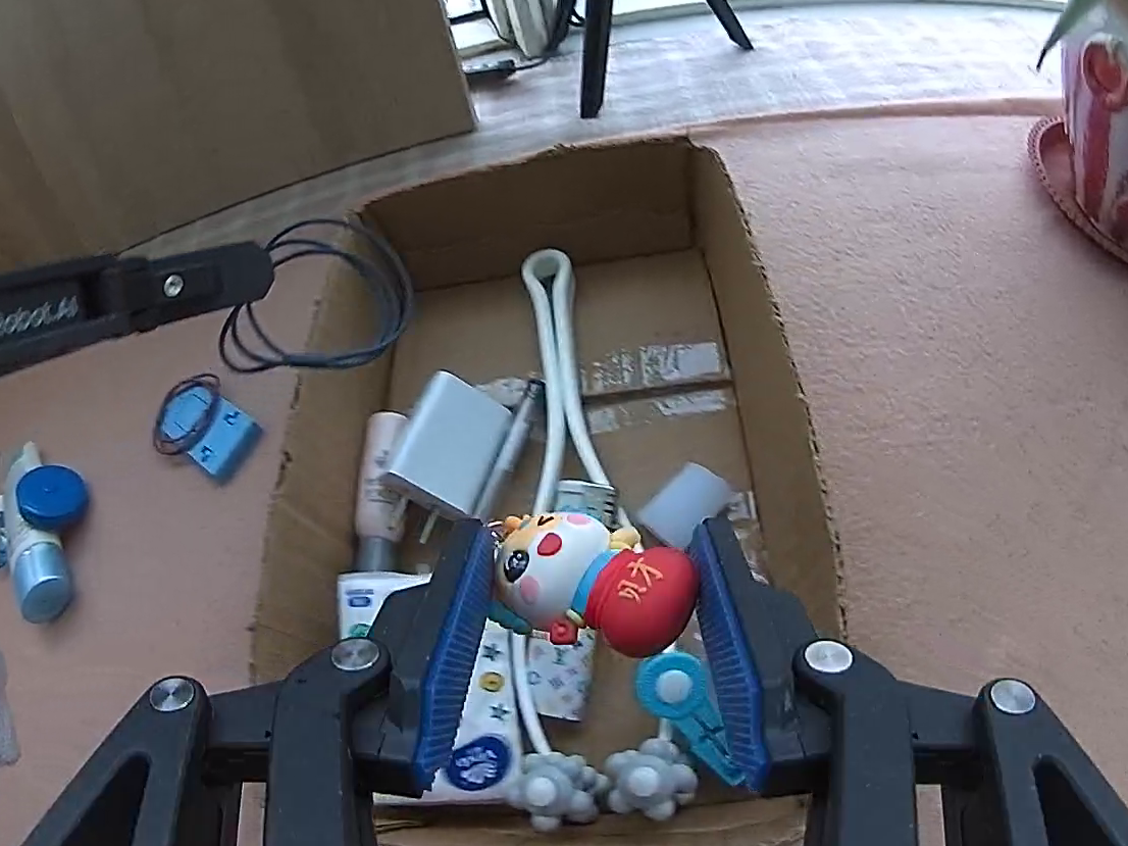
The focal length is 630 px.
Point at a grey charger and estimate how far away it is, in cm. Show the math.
Pixel: (445, 447)
Opposite edges: (422, 505), (477, 387)
Apparent size = sqrt((477 - 422)^2 + (505 - 387)^2) = 130 px
True size ≈ 5.1 cm
Distance from the camera = focal length * true size / apparent size = 630 * 5.1 / 130 = 24.7 cm
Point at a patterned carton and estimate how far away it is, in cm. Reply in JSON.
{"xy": [485, 697], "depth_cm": 17.2}
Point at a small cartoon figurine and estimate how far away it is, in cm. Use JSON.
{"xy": [587, 575], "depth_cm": 11.2}
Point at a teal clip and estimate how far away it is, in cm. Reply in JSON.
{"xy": [684, 707], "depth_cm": 16.4}
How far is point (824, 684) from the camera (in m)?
0.071
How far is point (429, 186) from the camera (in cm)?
27.3
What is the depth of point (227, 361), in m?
0.324
